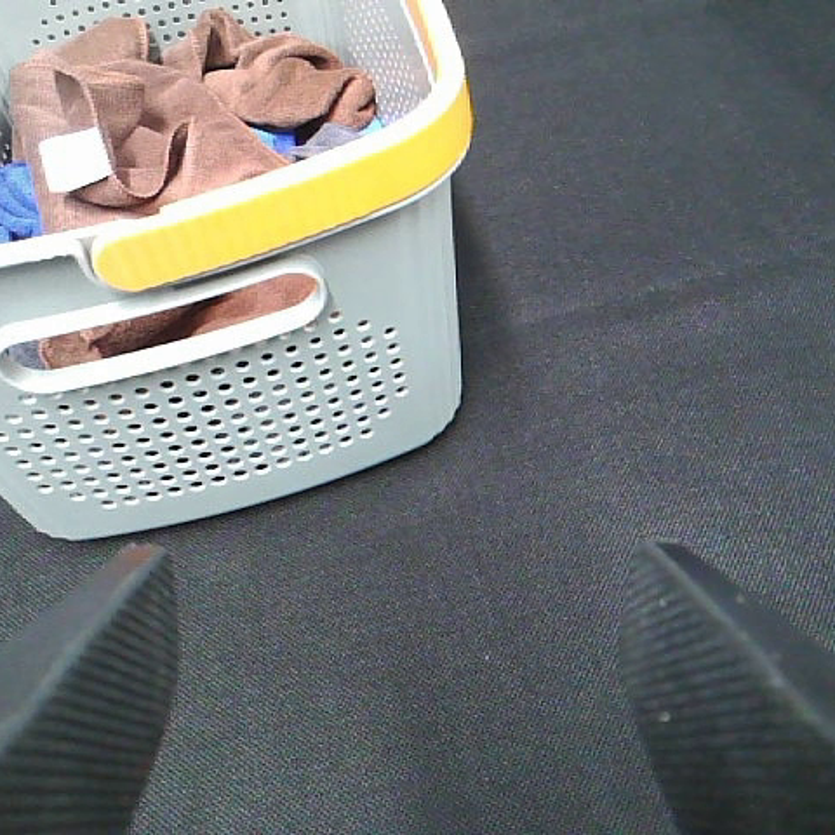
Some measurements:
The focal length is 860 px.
For alignment with the grey basket located at column 227, row 407, is a rightward move of the end effector required? True or false?
Answer: False.
How much more forward travel do the fingers need to be level with the grey basket located at column 227, row 407?
Answer: 23cm.
